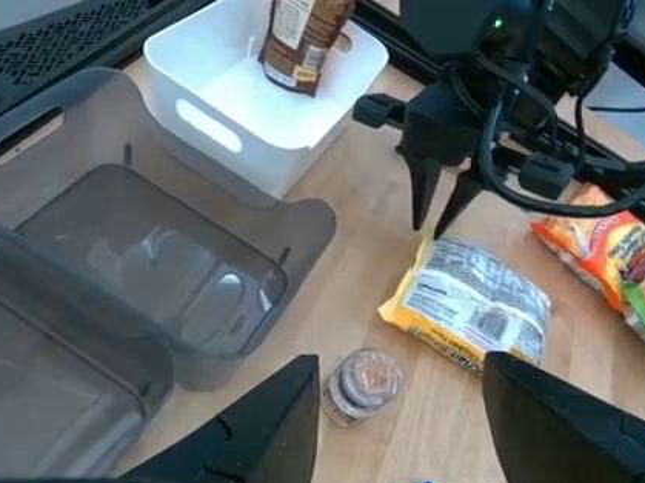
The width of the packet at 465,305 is 13.2 centimeters.
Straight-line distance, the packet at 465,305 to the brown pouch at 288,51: 29.0 centimeters.
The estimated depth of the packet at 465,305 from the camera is 39.7 centimeters.
